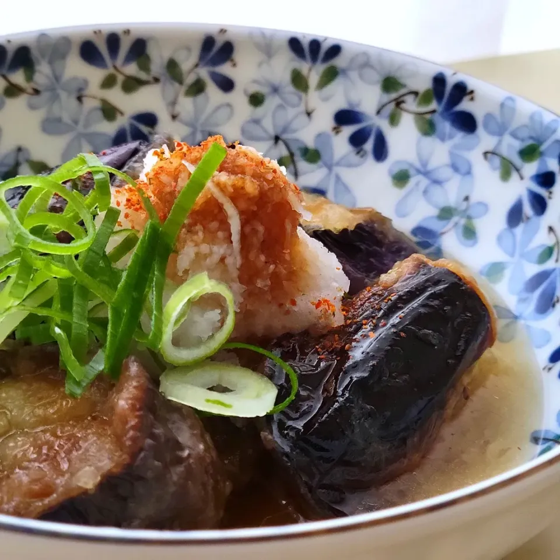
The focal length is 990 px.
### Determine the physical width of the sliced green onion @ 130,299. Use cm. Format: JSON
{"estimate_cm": 0.5}

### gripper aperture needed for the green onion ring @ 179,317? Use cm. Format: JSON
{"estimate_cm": 1.6}

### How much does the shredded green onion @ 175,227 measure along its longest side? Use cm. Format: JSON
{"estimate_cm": 3.7}

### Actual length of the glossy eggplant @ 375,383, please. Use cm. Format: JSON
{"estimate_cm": 4.9}

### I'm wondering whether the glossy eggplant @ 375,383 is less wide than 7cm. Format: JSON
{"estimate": true}

